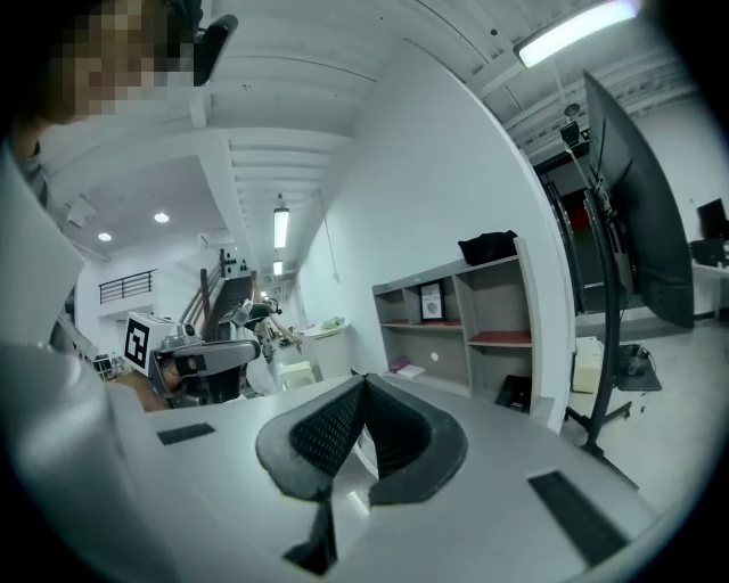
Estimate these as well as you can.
the spot at pixel column 346, row 256 z distance from camera: 5.7 feet.
distance from camera to the spot at pixel column 334, row 224: 6.2 feet.
viewer distance to the spot at pixel column 486, row 249: 1.7 feet.
excess range of the spot at pixel column 265, row 243 relative to the spot at pixel column 373, row 195: 6.9 feet.
nearest pick (the spot at pixel column 515, row 200, the spot at pixel column 287, row 152): The spot at pixel column 515, row 200.
